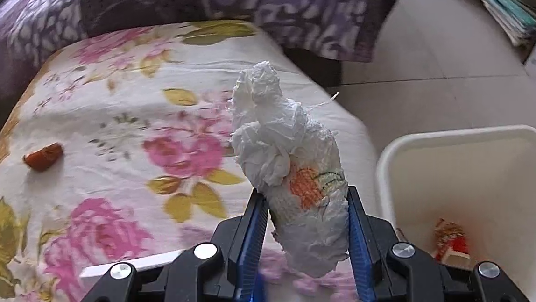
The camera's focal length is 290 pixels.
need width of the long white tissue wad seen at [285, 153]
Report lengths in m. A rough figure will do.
0.04 m

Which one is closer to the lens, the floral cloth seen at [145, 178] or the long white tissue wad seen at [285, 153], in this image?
The long white tissue wad

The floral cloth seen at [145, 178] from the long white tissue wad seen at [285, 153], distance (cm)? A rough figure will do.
21 cm

